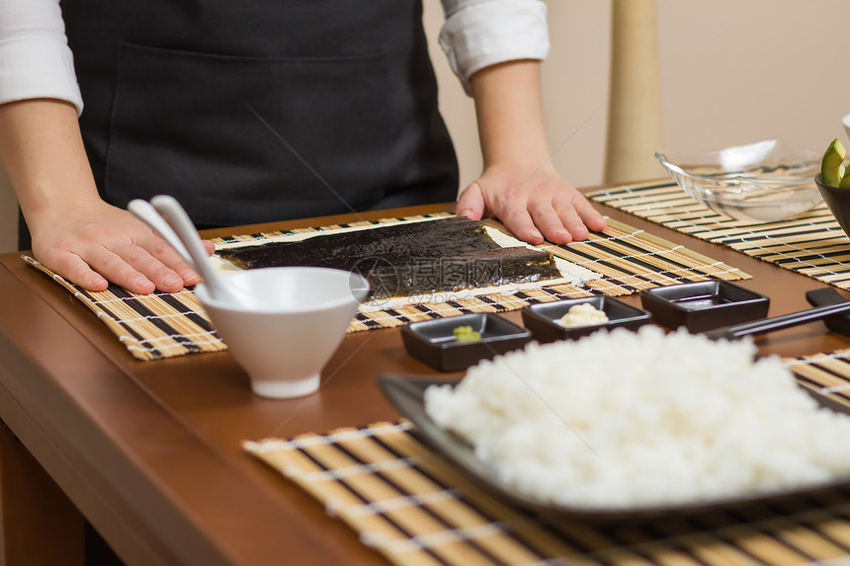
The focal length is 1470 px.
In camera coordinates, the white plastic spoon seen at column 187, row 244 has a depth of 0.79 meters.
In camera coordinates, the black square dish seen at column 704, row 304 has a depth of 0.94 meters.
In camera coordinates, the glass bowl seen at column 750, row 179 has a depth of 1.17 meters.
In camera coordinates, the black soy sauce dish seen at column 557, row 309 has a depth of 0.90 meters.
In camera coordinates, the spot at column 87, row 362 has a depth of 0.86 meters.
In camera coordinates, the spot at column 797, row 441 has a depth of 0.67 meters.
